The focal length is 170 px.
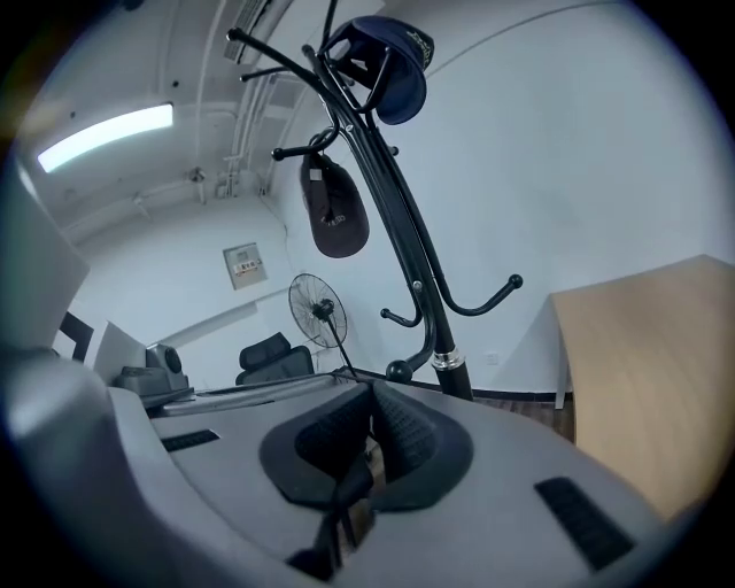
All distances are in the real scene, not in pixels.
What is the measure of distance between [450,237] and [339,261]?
1.183 metres

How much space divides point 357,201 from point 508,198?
80.2cm

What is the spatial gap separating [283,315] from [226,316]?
76.4cm

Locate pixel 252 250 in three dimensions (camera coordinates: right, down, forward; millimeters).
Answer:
(-1727, -668, 2220)

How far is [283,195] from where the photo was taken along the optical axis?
228.5 cm

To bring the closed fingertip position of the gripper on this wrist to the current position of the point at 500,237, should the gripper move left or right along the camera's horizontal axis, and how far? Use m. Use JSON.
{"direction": "right", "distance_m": 0.685}

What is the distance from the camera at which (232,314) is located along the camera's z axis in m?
1.929

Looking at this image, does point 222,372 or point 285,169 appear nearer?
point 222,372

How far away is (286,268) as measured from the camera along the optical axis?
8.220ft

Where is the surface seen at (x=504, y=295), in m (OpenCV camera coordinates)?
(0.200, -0.001, 0.222)

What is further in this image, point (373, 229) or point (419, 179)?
point (373, 229)

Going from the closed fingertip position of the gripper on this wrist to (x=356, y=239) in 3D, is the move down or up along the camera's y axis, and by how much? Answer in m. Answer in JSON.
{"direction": "up", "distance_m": 0.191}

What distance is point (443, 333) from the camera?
0.239 metres

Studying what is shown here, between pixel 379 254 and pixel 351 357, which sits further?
pixel 351 357

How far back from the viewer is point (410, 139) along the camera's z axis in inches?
34.40

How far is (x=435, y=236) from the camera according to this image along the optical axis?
3.334 ft

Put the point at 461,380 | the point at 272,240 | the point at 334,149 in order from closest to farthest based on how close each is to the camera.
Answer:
1. the point at 461,380
2. the point at 334,149
3. the point at 272,240

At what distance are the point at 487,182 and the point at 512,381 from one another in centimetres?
125.5

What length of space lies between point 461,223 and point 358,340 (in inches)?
66.03

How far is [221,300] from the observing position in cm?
185.7

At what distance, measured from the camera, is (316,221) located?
38.3 centimetres

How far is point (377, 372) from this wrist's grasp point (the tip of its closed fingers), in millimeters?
2166

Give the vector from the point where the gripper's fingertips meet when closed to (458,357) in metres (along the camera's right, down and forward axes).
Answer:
(0.145, 0.043, 0.140)

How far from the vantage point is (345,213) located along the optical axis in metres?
0.435

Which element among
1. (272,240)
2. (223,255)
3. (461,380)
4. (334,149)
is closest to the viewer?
(461,380)

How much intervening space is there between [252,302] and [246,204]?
5.202 feet

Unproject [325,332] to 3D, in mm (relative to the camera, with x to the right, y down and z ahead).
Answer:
(-565, 455, 2138)
